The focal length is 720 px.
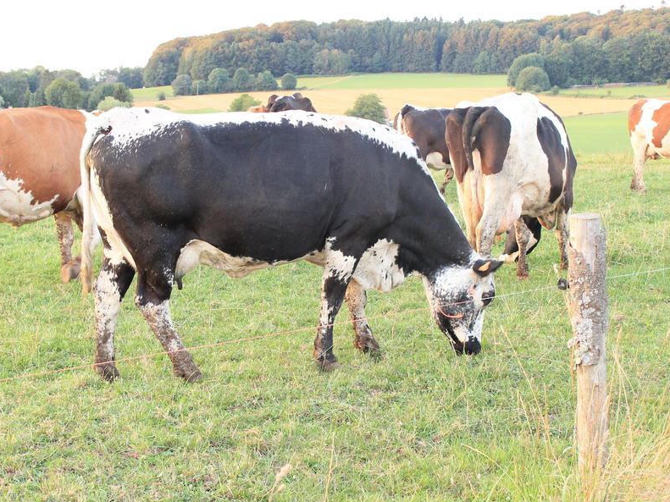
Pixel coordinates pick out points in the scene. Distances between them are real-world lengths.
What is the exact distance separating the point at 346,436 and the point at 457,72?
2719 inches

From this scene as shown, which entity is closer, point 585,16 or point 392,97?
point 392,97

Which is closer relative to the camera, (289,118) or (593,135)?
(289,118)

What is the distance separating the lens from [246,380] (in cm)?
559

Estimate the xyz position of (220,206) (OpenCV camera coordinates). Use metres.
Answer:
(-0.85, -0.33, 5.34)

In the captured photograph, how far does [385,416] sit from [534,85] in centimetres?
5574

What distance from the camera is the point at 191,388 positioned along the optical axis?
213 inches

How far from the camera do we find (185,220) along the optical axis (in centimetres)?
533

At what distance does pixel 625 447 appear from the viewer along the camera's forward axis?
12.0ft

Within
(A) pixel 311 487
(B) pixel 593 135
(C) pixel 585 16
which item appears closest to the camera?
(A) pixel 311 487

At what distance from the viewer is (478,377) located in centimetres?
571

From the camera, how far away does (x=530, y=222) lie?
9059mm

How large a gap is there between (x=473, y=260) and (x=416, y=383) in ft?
3.92

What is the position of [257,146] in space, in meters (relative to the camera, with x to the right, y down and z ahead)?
(-0.59, -0.81, 5.51)

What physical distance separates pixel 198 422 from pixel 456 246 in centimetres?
259

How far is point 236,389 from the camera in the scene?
5.39 metres

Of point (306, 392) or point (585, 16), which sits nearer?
point (306, 392)

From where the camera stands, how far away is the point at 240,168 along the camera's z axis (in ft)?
17.7

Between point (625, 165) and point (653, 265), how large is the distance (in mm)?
12506

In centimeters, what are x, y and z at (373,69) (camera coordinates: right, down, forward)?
(374, -1788, 7146)

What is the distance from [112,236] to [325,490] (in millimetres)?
2783

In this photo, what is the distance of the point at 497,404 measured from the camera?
5.22 meters

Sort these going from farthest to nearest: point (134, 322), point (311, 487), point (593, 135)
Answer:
1. point (593, 135)
2. point (134, 322)
3. point (311, 487)
